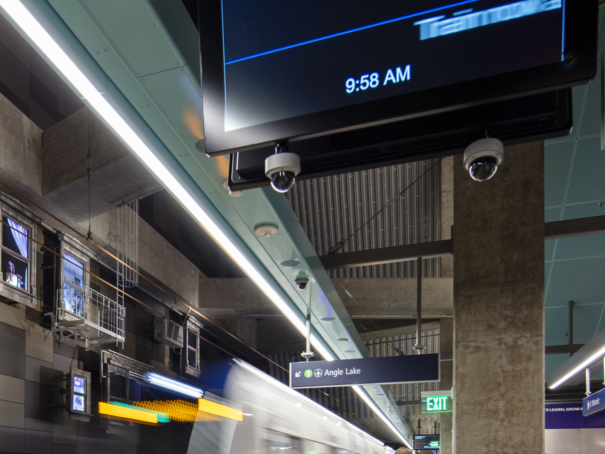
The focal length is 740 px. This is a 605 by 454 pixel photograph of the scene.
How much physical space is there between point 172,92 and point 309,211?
9.72 m

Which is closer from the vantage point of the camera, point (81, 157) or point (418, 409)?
point (81, 157)

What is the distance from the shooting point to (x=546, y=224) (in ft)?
28.2

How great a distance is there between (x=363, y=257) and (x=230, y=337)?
38.4 feet

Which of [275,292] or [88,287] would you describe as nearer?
[275,292]

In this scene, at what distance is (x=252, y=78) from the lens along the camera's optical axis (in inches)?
125

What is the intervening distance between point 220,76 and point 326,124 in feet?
1.79

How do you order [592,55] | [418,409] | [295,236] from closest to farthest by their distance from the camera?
[592,55], [295,236], [418,409]

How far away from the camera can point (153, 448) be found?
24.5 ft

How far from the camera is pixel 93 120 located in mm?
10469

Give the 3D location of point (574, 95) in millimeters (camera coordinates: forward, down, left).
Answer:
(10508, -1707, -3499)

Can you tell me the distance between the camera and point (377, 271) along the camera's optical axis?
59.3ft

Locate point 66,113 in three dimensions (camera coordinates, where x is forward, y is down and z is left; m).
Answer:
(13.58, -2.15, 4.44)

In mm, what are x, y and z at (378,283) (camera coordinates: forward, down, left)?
(15906, 1187, -1519)

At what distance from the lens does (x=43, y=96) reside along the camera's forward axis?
12614 millimetres

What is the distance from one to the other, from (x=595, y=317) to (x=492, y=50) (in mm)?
14604

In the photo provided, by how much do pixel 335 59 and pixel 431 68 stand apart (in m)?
0.38

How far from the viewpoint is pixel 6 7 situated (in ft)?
10.6

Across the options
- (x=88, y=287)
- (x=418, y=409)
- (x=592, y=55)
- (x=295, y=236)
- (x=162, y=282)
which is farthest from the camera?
(x=418, y=409)

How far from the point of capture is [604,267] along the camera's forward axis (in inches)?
574

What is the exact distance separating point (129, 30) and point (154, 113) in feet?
2.68

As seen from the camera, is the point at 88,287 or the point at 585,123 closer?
the point at 585,123

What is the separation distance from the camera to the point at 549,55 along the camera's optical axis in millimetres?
2814
